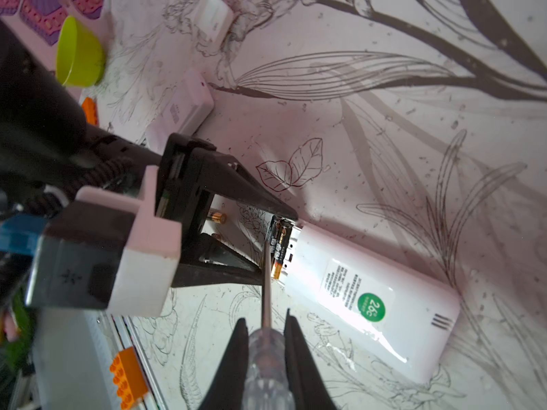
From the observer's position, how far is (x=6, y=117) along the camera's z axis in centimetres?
10.5

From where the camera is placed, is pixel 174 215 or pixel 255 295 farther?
pixel 255 295

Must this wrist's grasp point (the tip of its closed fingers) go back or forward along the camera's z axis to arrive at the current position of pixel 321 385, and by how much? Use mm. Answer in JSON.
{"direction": "back", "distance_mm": 36}

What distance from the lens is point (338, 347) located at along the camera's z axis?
0.175m

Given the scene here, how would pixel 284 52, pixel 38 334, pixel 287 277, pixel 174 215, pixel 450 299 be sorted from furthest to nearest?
pixel 38 334
pixel 284 52
pixel 287 277
pixel 174 215
pixel 450 299

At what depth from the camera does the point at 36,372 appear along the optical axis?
23.85 inches

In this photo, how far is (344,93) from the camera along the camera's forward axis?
6.81 inches

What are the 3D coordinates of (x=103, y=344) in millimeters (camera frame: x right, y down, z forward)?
(-288, 222, 385)

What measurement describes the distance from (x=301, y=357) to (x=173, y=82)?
0.327 m

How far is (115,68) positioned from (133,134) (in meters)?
0.144

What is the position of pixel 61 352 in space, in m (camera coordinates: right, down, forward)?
(-0.471, 0.307, 0.500)

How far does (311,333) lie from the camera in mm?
187

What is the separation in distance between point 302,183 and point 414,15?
125 mm

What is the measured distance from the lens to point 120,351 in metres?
0.324

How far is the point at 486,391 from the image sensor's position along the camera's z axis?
13.1cm

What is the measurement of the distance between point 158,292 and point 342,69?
0.595ft

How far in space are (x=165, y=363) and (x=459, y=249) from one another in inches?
13.00

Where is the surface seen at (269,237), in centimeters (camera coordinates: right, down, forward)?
(-0.4, 2.5, 19.6)

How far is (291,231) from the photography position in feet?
0.591

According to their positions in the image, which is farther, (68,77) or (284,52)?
(68,77)

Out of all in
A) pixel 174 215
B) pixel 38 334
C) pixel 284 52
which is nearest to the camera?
pixel 174 215

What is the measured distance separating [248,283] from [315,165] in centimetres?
10.3

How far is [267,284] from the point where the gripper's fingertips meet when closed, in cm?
3.1

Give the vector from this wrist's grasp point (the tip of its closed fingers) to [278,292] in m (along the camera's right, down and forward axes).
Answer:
(0.008, 0.023, 0.108)

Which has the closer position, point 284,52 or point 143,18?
point 284,52

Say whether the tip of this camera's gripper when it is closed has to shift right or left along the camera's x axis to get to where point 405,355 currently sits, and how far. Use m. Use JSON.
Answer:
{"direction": "right", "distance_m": 0.080}

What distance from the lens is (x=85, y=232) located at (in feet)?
0.249
